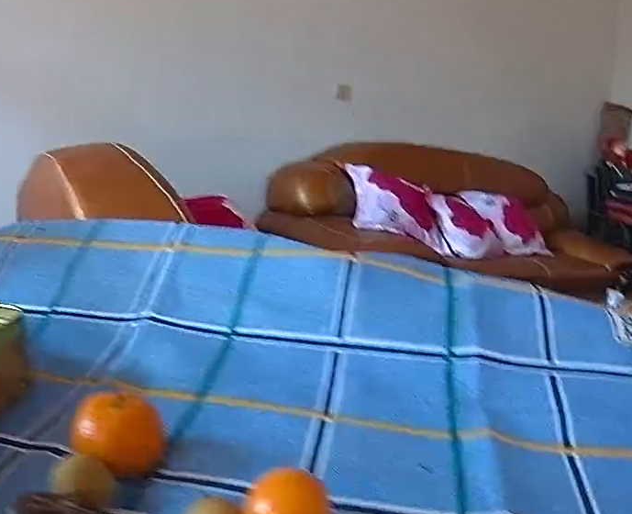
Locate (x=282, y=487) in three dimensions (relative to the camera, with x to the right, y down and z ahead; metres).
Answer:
(-0.013, 0.090, 0.207)

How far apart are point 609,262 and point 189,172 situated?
2367 mm

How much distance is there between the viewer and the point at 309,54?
281.2 centimetres

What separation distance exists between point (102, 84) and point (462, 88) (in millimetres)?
2076

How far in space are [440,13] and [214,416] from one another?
3.33 metres

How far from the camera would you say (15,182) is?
2263 mm

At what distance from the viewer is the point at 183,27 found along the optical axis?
2472 millimetres

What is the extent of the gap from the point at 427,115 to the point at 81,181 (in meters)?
2.36

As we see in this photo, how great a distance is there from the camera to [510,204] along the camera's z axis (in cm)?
298.0

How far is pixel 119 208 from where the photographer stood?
1.31m

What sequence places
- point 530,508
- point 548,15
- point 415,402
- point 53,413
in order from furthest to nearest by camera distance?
point 548,15 → point 415,402 → point 53,413 → point 530,508

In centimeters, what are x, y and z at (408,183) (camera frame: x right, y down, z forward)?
(44.0, -36.7, 268.9)

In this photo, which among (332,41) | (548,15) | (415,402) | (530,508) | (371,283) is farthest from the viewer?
(548,15)

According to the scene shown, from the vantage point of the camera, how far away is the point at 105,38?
7.554 feet

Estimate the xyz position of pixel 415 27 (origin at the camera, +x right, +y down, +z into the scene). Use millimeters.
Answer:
(573, -1368, 3067)

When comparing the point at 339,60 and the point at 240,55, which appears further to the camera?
the point at 339,60

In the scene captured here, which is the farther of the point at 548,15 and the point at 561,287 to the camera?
the point at 548,15

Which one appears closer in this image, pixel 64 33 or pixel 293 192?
pixel 64 33

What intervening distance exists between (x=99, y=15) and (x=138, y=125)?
0.57 metres

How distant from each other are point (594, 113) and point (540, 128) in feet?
2.31

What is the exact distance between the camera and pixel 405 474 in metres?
0.27

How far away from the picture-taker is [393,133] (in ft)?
10.38

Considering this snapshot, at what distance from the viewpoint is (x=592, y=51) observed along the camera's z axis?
12.553 feet
